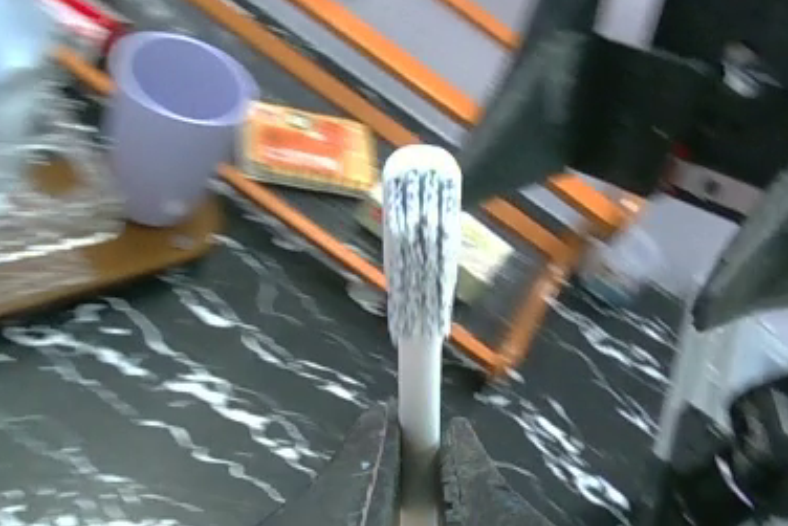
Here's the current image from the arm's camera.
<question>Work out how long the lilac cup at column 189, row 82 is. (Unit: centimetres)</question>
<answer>~11.7 centimetres</answer>
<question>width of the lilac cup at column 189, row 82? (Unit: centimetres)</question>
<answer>~7.2 centimetres</answer>
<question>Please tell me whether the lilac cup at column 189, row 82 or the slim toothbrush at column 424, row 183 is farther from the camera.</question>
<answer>The lilac cup</answer>
